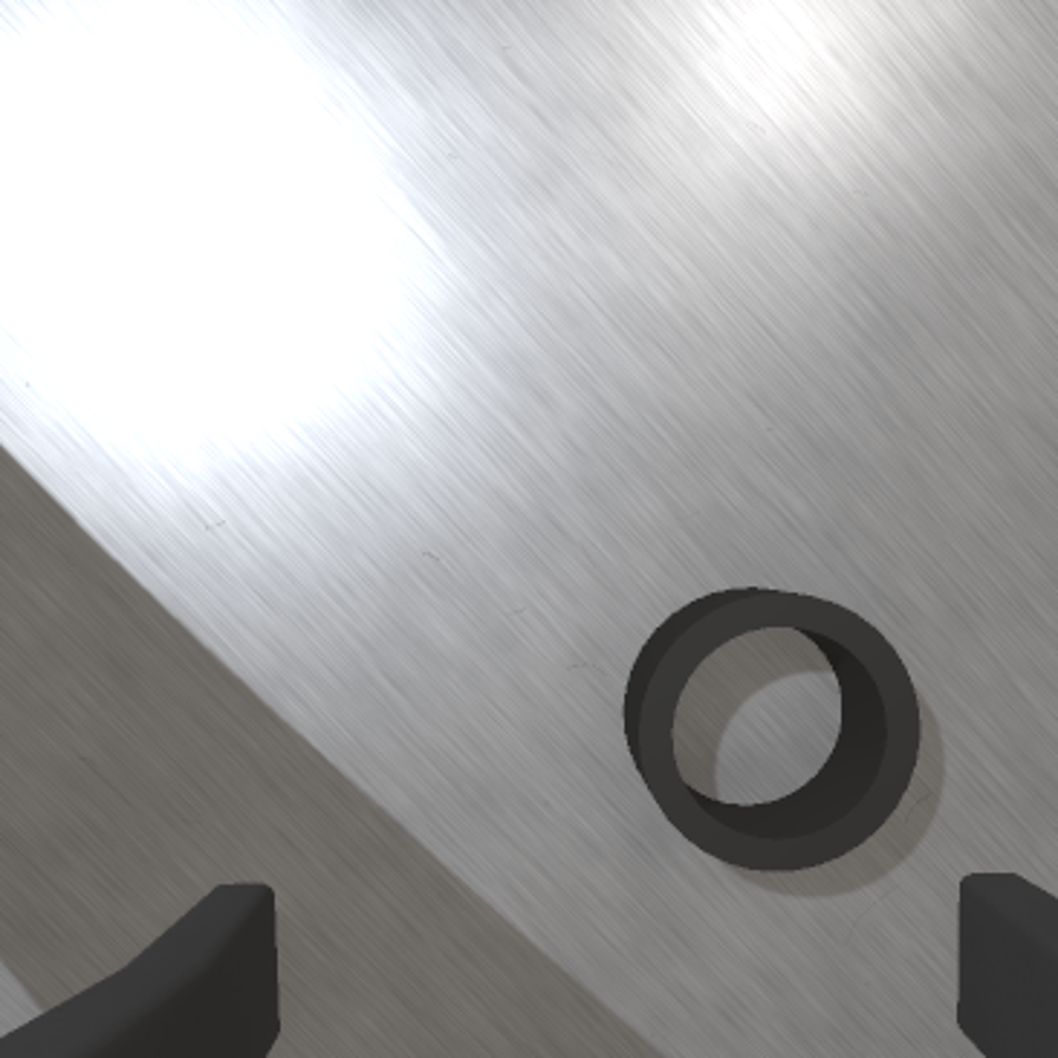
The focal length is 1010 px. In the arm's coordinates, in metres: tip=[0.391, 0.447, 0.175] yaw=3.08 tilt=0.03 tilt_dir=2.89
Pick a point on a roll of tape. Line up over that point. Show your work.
Roll of tape: pixel (851, 764)
Going straight down, the gripper lands at: (546, 692)
Offset right in the image ≈ 0.115 m
Offset up in the image ≈ -0.027 m
Image right, in the arm's axes = (cos(yaw), sin(yaw)) = (cos(3.08), sin(3.08)) = (-0.998, 0.062)
Image up, in the arm's axes = (-sin(yaw), cos(yaw)) = (-0.062, -0.998)
Move = offset right × image right + offset up × image up = 0.115 × (-0.998, 0.062) + (-0.027) × (-0.062, -0.998) = (-0.113, 0.034) m
Goal = tip + move = (0.391, 0.447) + (-0.113, 0.034) = (0.278, 0.481) m
Distance to move = √((-0.113)² + 0.034²) = 0.118 m
Lined up already (within 0.02 m)? 0.118 ≥ 0.02, so no
